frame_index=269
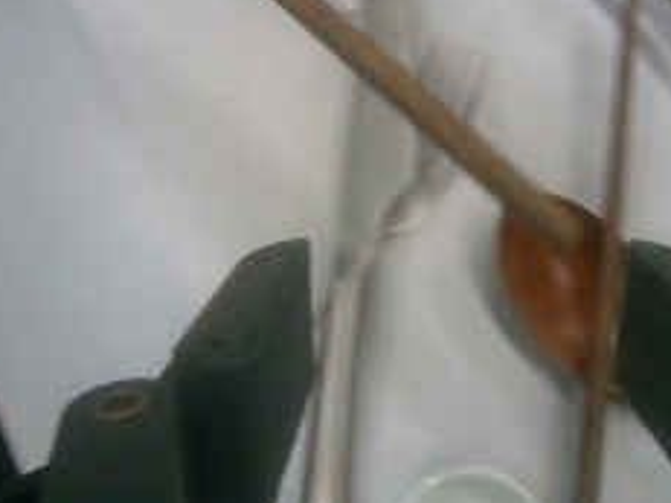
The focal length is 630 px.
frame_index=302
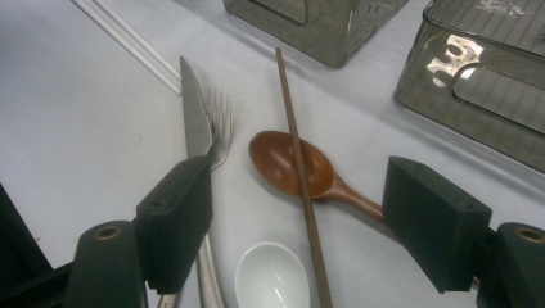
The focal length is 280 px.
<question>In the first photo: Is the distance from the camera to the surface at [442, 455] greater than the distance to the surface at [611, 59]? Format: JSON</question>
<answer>{"result": false}</answer>
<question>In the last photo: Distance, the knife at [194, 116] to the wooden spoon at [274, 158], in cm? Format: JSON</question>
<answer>{"result_cm": 7.5}</answer>
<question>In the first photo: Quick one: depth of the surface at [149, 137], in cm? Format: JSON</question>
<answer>{"result_cm": 21.8}</answer>
